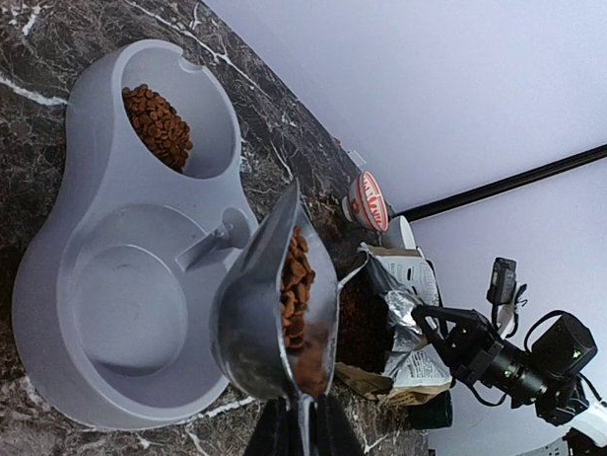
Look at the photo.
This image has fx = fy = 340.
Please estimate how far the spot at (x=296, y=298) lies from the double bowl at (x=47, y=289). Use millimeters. 120 millimetres.
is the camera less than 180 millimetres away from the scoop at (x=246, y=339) Yes.
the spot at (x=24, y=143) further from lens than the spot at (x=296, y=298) Yes.
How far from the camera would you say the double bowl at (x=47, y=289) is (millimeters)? 128 millimetres.
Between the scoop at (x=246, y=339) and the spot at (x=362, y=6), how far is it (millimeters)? 548 millimetres.
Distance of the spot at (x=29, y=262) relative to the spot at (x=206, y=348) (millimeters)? 131 millimetres.
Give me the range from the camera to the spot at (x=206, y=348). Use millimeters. 219 millimetres.
